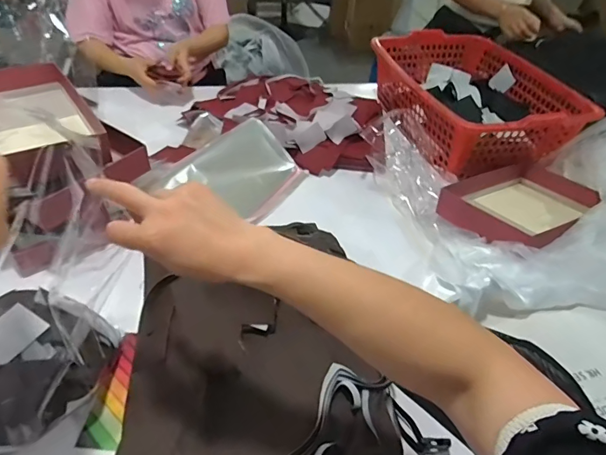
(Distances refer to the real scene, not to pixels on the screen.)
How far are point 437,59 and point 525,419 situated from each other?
1324mm

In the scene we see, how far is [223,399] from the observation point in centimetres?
55.8

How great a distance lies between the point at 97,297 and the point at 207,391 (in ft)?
0.875

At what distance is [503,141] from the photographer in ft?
3.222

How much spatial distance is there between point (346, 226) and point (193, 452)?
587mm

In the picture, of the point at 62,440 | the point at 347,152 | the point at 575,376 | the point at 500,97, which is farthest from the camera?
the point at 500,97

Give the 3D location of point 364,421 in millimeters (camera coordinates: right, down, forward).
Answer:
(78, 247, 545)

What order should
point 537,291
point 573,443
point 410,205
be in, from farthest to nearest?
point 410,205 > point 537,291 > point 573,443

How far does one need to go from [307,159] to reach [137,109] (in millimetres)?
552

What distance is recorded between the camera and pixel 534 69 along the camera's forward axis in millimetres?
1155

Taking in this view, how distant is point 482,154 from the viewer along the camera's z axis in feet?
3.257

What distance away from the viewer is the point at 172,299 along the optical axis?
644mm

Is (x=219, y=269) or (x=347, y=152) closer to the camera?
(x=219, y=269)

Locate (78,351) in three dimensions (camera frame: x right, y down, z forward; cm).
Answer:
(-27.8, 15.3, 53.1)

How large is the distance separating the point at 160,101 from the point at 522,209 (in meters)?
0.978

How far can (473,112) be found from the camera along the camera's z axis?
1209 mm

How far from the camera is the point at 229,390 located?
0.568 m

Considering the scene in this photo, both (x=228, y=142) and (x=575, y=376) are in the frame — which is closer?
(x=575, y=376)

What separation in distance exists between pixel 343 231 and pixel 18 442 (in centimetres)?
68.9

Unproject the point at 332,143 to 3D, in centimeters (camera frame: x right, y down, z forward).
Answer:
(7.0, -20.2, 102.4)

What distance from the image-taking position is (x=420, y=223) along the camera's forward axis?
0.900 m

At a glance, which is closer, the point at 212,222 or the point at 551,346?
the point at 212,222

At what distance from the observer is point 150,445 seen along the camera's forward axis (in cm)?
50.1
